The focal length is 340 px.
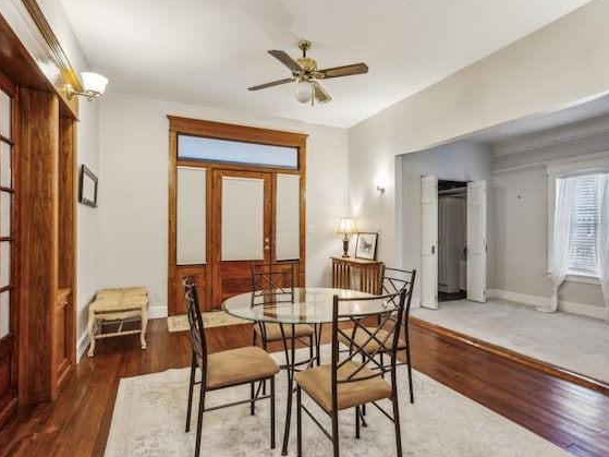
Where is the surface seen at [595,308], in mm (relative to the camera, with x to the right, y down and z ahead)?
(4076, 1113, 4669)

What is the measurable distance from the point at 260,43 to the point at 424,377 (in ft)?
11.0

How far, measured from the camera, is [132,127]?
4.66 meters

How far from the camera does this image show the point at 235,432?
2109 mm

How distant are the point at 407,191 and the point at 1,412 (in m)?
4.80

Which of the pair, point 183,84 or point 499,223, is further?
point 499,223

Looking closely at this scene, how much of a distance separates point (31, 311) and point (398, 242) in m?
4.11

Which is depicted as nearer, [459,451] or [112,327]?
[459,451]

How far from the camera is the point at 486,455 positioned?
1.86 meters

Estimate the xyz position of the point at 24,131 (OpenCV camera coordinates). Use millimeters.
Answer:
(-1917, -666, 2426)

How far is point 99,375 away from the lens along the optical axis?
296cm

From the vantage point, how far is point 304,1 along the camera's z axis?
2686 mm

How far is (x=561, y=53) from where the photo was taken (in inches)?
111

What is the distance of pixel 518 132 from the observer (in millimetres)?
5360

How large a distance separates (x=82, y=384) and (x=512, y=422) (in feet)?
10.4

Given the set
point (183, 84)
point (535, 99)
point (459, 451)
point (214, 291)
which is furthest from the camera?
point (214, 291)

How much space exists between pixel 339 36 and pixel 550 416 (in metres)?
3.43

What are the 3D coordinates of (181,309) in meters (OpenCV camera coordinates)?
(-1.72, 1.13, 4.88)

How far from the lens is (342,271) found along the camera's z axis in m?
5.55

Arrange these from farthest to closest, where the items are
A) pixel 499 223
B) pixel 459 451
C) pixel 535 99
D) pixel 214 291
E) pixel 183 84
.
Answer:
pixel 499 223
pixel 214 291
pixel 183 84
pixel 535 99
pixel 459 451

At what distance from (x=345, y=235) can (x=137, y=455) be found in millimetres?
4329

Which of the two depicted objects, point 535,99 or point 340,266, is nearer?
point 535,99

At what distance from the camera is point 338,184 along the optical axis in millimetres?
5949
